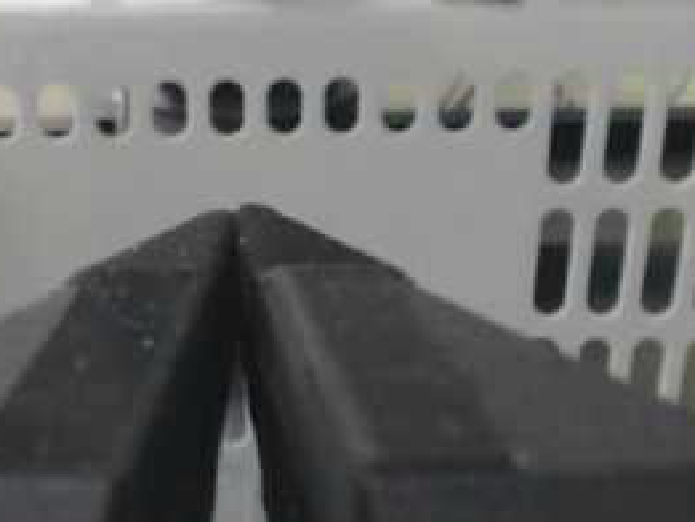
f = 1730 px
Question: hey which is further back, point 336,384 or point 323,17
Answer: Point 323,17

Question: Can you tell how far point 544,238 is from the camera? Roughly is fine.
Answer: Approximately 38 cm

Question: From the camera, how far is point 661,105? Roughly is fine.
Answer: Approximately 38 cm

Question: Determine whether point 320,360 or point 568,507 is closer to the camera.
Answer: Point 568,507

